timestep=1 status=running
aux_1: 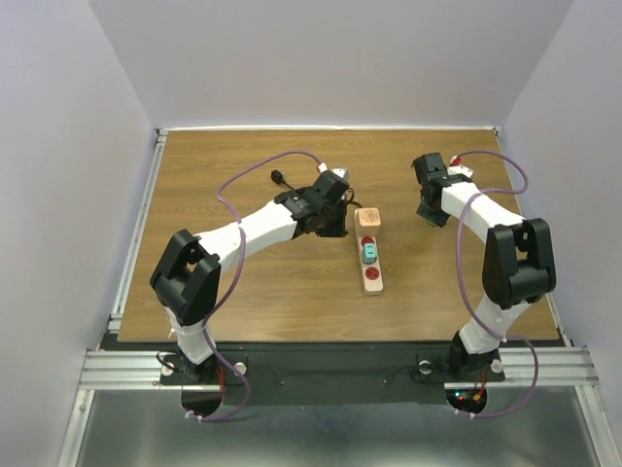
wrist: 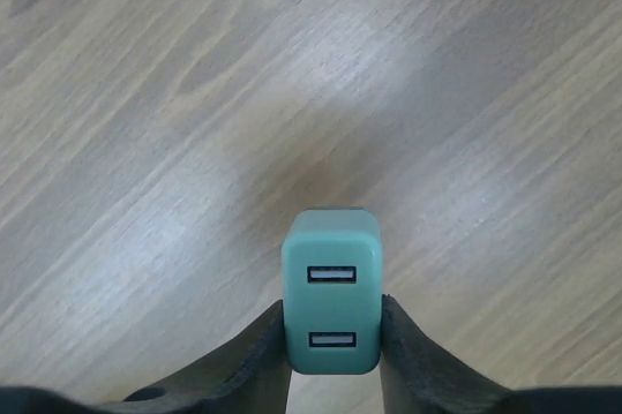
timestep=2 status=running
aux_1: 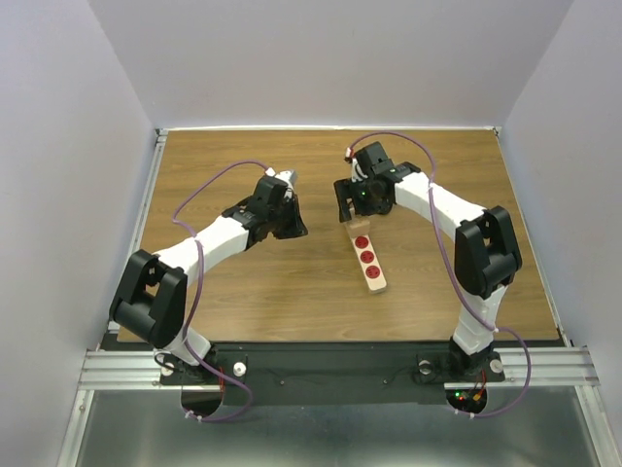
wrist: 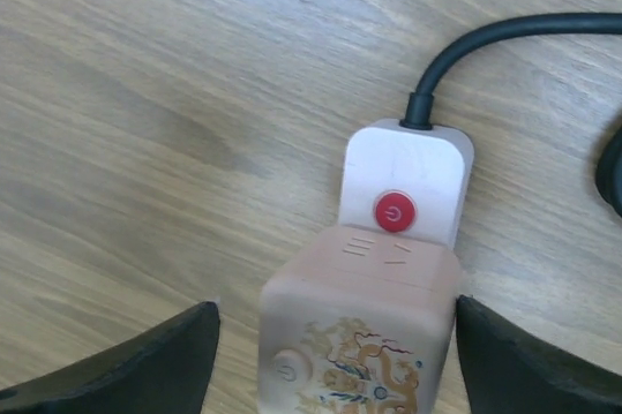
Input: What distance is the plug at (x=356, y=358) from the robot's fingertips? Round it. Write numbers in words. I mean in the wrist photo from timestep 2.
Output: One inch.
